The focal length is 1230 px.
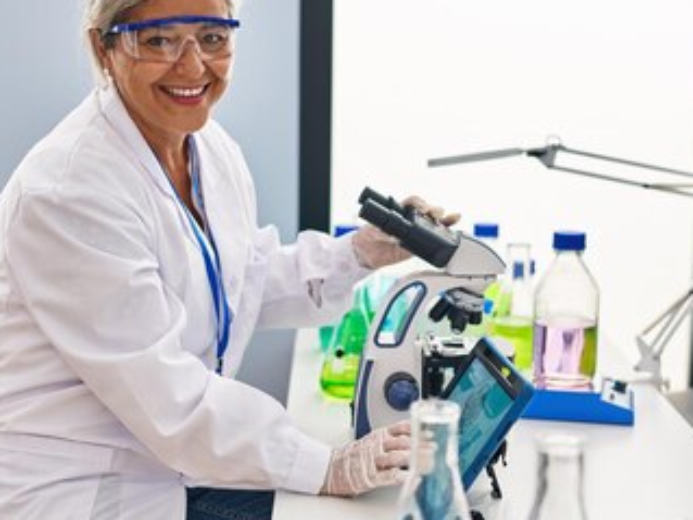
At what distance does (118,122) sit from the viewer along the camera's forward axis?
5.74ft

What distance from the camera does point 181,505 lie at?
173 centimetres

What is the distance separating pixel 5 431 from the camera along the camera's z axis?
172cm

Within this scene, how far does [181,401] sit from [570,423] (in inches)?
24.5

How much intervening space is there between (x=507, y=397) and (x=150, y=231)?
0.58 meters

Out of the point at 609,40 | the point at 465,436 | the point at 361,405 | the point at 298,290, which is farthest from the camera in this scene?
the point at 609,40

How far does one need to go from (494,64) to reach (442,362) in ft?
3.75

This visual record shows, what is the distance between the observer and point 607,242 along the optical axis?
2.74 meters

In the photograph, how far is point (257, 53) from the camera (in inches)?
97.1

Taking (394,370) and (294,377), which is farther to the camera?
(294,377)

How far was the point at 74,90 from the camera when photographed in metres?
2.45

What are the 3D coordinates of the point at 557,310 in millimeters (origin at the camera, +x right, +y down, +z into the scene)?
(352, 83, 2035)

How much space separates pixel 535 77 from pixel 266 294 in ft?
2.92

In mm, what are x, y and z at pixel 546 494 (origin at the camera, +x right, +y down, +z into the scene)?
(172, 201, 1045)

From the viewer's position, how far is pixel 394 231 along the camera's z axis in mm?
1767

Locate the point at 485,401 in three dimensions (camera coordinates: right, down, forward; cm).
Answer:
(17, 17, 147)

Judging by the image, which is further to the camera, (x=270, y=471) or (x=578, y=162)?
(x=578, y=162)

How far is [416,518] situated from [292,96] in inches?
57.7

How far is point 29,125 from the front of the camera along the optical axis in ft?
8.06

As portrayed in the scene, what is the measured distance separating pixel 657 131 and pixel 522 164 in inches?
12.0

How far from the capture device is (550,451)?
1.03 m

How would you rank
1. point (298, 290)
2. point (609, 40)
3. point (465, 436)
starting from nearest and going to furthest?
point (465, 436) < point (298, 290) < point (609, 40)
